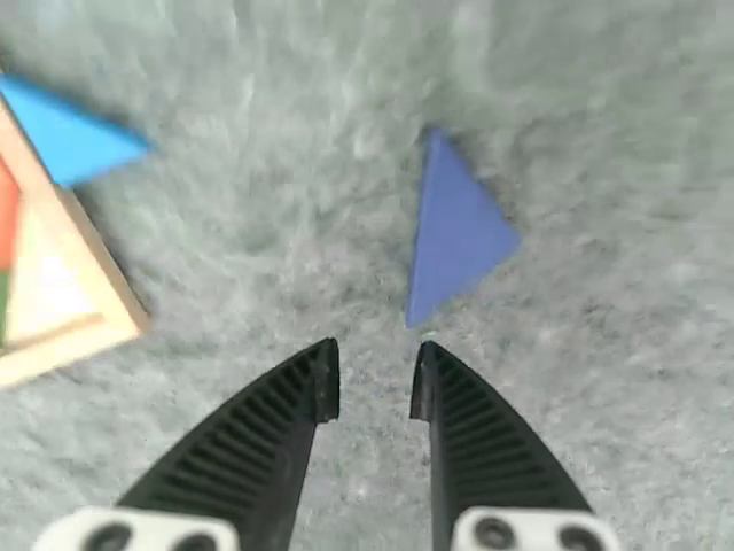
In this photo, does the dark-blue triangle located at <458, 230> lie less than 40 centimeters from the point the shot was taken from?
yes
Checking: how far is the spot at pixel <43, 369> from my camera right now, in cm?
Around 19.3 centimeters.
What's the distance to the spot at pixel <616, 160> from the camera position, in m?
Roughly 0.164 meters.
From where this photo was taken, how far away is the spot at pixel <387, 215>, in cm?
The spot at pixel <387, 215> sits about 17.3 centimeters away.
